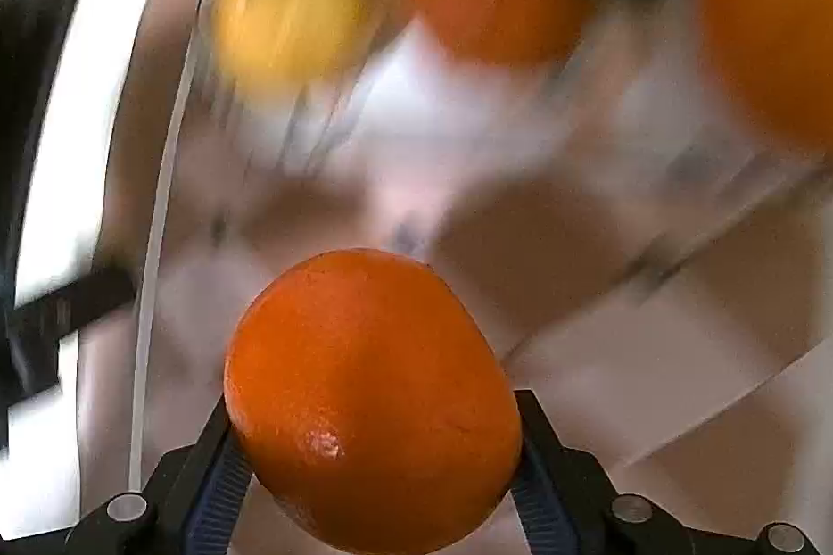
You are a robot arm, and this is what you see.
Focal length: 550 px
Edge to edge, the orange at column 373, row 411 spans 48 mm.
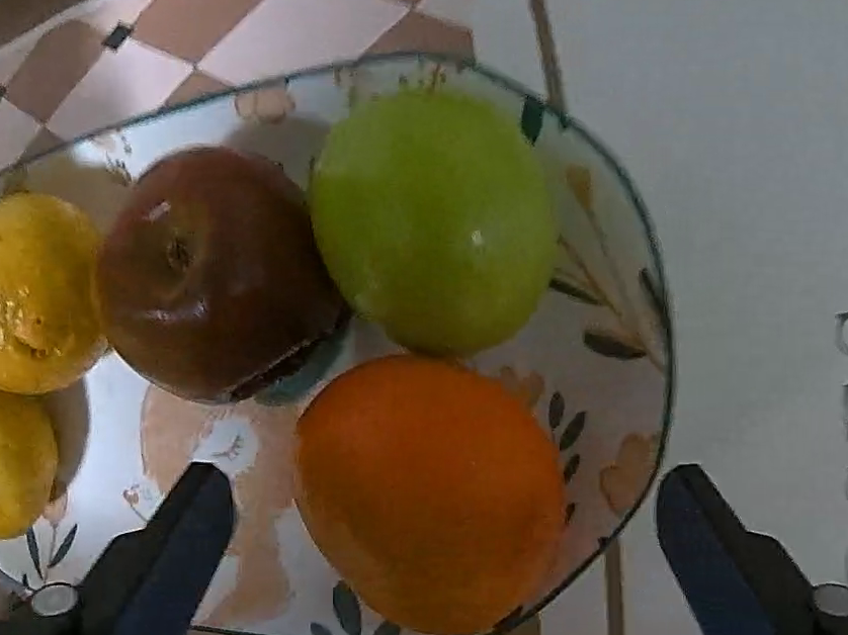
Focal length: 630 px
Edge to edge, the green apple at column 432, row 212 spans 50 mm.
